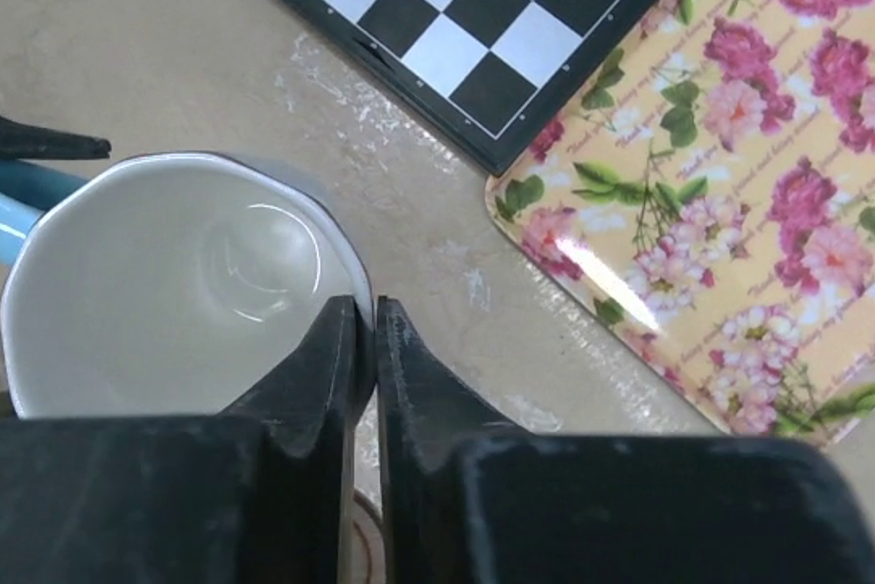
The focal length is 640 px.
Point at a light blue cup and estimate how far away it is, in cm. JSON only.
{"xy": [164, 264], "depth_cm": 16.8}
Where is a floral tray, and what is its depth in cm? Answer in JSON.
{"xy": [696, 196], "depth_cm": 33.7}
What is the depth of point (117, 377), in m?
0.16
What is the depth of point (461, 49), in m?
0.35
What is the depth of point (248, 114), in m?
0.40
